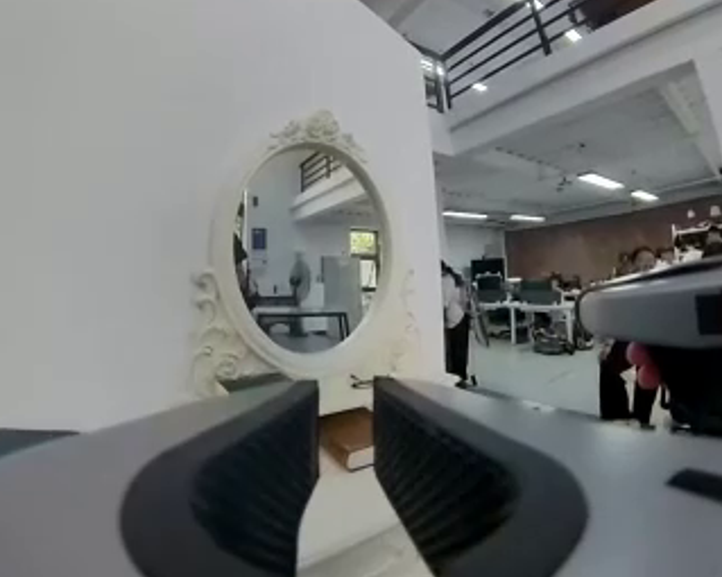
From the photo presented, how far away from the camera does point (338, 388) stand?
92.1cm

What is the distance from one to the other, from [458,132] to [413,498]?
13.112 ft

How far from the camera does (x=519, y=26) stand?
2.576m

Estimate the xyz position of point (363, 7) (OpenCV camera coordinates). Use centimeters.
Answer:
(2.0, -101.0, 97.6)

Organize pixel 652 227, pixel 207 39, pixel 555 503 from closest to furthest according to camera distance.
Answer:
pixel 555 503 → pixel 207 39 → pixel 652 227

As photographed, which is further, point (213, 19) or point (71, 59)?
point (213, 19)

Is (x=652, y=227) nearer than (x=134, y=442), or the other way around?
(x=134, y=442)

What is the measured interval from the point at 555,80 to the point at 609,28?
2.097 feet

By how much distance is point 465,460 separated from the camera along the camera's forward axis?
3.15 inches

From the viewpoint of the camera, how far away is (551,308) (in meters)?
5.415

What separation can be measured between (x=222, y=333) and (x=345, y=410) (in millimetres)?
369

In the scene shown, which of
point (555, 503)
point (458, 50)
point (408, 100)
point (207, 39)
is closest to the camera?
point (555, 503)

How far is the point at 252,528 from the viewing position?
0.082 meters

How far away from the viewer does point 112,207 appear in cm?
62.0

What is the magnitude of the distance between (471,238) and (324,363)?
557.2 cm

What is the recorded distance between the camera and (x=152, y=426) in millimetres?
80

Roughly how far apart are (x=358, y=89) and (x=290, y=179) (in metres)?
0.392

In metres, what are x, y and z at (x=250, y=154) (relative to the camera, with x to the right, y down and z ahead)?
(-0.272, -0.320, 0.759)

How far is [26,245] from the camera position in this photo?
52.8 cm

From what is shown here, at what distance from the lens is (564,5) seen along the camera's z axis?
2.394 metres

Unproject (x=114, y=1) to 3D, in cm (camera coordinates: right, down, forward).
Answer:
(-63.0, -70.1, 54.3)

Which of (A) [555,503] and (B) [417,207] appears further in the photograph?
(B) [417,207]

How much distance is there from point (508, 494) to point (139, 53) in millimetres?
985
